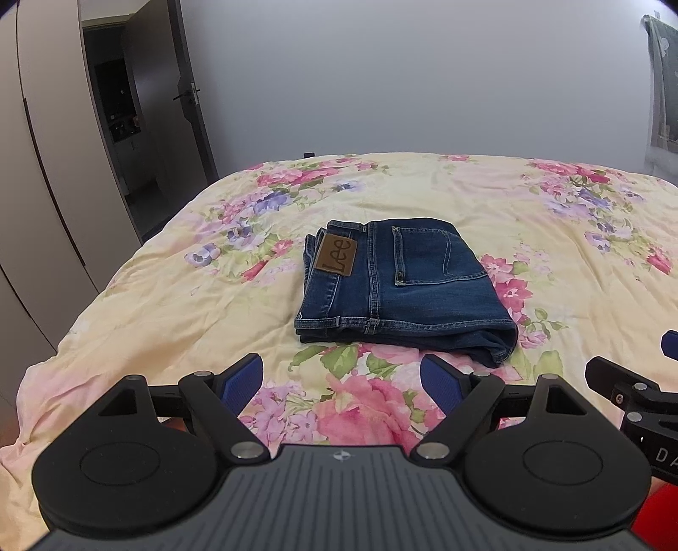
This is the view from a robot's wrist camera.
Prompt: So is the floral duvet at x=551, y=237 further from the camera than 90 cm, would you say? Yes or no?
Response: no

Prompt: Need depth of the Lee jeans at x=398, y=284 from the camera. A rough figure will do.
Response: 39 cm

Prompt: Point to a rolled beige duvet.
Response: not in the image

